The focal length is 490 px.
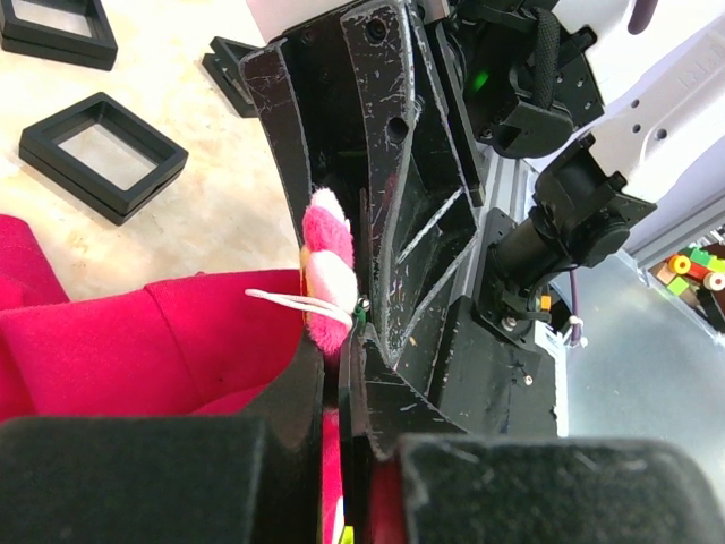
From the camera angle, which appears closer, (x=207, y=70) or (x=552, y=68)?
(x=552, y=68)

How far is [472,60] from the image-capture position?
0.269 m

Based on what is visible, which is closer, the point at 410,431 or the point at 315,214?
the point at 410,431

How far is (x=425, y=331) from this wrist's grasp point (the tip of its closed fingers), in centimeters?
26.2

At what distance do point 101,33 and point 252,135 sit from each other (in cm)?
13.1

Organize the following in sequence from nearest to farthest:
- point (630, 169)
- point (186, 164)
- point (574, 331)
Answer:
point (186, 164)
point (630, 169)
point (574, 331)

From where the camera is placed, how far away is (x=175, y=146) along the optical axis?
0.318 meters

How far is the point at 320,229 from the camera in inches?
5.02

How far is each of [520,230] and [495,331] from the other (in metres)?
0.109

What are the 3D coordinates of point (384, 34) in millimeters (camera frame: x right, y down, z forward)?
(7, -79, 164)

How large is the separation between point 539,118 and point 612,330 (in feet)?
1.300

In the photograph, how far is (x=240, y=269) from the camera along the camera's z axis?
1.053 ft

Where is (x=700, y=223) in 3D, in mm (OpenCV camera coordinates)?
(502, -72, 742)

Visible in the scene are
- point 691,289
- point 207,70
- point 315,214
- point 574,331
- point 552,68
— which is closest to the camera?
point 315,214

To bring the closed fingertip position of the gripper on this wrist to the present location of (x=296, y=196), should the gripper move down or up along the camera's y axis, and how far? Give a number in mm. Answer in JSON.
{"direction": "up", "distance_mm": 49}

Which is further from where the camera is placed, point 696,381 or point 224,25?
point 696,381

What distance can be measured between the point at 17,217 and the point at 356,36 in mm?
206

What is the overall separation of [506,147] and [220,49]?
10.52 inches

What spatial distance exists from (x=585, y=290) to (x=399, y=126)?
1.678 feet

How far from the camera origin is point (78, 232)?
0.875 feet

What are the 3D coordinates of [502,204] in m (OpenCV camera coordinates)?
(0.175, -0.085, 0.624)

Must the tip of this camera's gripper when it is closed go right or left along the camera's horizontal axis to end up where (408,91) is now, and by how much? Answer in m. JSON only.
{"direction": "right", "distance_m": 0.022}

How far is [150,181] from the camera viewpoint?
290 mm

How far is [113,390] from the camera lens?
14.9 centimetres

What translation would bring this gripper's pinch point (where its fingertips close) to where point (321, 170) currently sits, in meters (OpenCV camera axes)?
(-0.011, -0.060, 0.048)

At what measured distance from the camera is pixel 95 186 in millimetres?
270

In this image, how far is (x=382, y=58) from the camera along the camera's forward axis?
166mm
